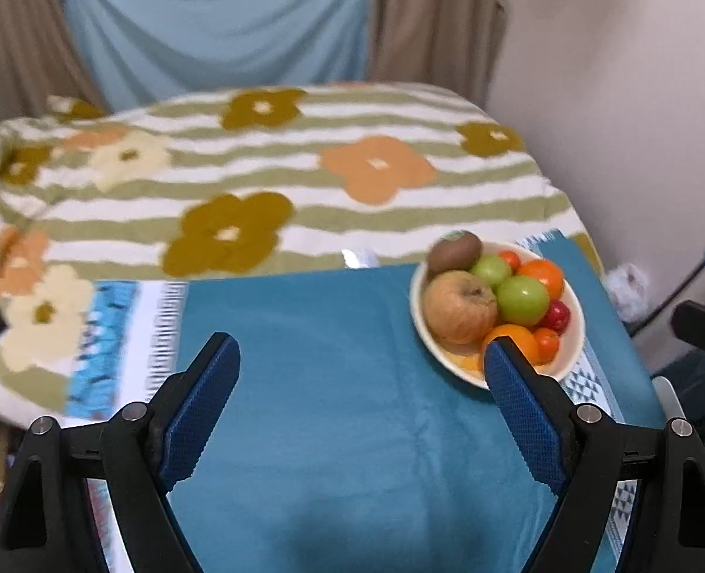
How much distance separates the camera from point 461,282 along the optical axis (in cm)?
33.0

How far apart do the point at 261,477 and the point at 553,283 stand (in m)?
0.346

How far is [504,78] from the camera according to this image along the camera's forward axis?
115.6cm

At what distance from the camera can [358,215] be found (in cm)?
76.2

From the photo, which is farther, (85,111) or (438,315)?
(85,111)

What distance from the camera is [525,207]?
2.538ft

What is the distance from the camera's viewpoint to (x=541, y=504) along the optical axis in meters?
0.255

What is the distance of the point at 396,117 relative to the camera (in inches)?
39.72

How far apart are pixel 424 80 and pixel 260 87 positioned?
699 mm

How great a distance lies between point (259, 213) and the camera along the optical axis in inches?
28.80

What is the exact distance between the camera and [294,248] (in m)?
0.674

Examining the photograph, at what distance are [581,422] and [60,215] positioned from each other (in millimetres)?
1066

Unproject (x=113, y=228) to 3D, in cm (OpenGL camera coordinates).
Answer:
(-55.7, 11.8, -70.2)

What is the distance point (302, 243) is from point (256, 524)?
52.4 centimetres

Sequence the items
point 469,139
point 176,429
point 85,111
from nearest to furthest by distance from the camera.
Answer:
point 176,429
point 469,139
point 85,111

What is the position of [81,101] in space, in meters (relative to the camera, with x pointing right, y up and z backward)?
(-1.182, 0.738, -1.072)

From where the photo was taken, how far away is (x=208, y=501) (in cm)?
25.4

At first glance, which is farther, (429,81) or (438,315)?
(429,81)

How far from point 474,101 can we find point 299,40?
0.786 meters

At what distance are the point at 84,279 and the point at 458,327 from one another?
71.9 cm

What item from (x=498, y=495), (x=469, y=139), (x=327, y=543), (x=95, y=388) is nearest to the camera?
(x=327, y=543)

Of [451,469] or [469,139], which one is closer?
[451,469]

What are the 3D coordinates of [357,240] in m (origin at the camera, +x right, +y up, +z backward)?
(0.009, 0.092, -0.721)
